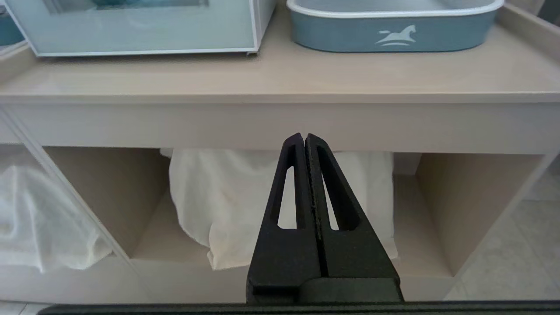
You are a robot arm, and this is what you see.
Tell me how far into the scene the grey-blue tray at [393, 30] sits, measured from the camera. Tell me briefly. 42.6 cm or so.
How much distance separates the camera from point [383, 76]? Tell me briefly. 39.1 cm or so.
distance camera point [143, 236]
Tell me briefly. About 79.3 cm from the camera.
Distance of point [376, 124] from the lens? Tell me briefly. Somewhere near 39.2 cm.
I need the actual distance from the grey-blue tray at [393, 30] to point [274, 32], not the on-screen one. Answer in a sentence. I'd say 21.7 cm.
